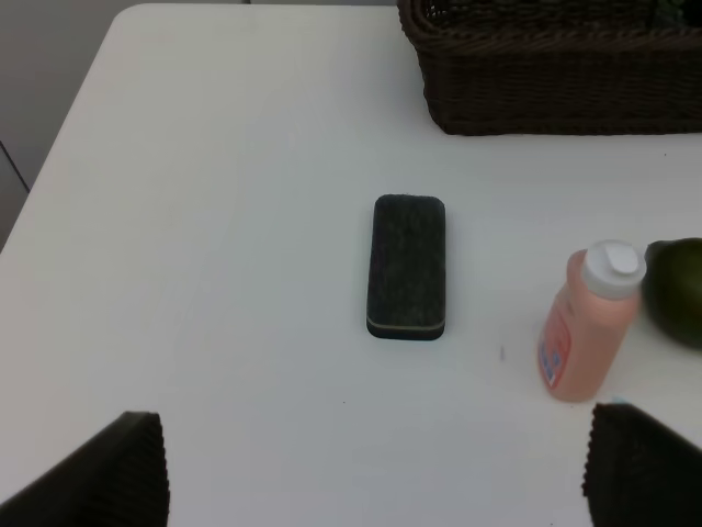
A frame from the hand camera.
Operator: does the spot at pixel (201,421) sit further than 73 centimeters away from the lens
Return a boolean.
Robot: false
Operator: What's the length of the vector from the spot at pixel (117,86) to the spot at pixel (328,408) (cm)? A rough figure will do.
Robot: That's roughly 31 centimeters.
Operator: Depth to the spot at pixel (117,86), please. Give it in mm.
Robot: I'd estimate 504 millimeters.
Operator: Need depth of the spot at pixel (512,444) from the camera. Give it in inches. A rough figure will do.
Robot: The spot at pixel (512,444) sits about 13 inches away.
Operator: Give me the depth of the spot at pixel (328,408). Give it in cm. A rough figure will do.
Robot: It's about 34 centimeters away.
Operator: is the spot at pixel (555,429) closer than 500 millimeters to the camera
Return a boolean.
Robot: true
